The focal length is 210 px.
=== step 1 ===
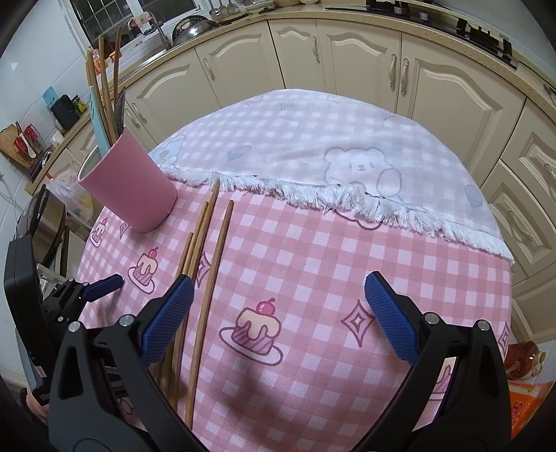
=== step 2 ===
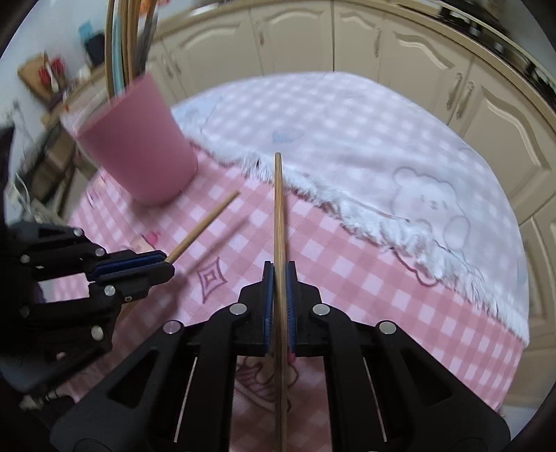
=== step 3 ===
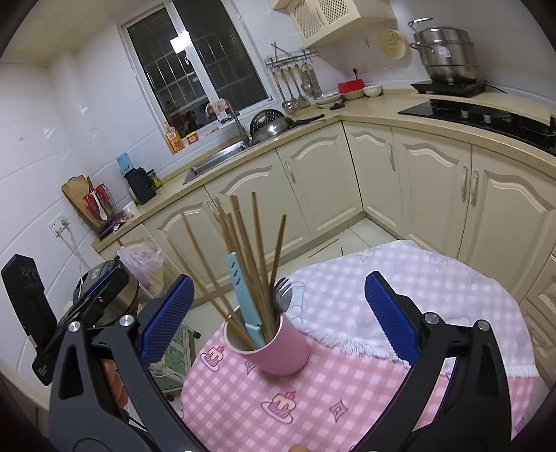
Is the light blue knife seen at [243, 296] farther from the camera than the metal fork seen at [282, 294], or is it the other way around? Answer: The light blue knife.
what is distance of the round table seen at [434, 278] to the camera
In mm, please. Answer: 270 mm.
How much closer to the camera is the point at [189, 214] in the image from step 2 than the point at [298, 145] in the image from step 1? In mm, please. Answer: 62 mm.
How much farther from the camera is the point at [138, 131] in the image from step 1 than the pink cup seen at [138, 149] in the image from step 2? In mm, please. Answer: 778 mm.
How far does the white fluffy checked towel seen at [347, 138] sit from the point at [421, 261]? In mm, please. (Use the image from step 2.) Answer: 126 mm.
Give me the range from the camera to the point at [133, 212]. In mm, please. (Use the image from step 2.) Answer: 186 mm.
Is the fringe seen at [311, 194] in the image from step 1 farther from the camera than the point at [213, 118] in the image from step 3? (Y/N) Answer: N.
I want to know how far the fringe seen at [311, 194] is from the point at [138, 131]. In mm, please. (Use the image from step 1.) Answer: 1144 mm.
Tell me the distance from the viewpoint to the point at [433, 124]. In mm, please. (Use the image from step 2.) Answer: 184 mm.
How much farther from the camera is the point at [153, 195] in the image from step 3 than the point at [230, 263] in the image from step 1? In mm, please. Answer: 1057 mm.
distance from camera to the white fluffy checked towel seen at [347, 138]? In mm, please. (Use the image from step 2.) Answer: 187 mm.
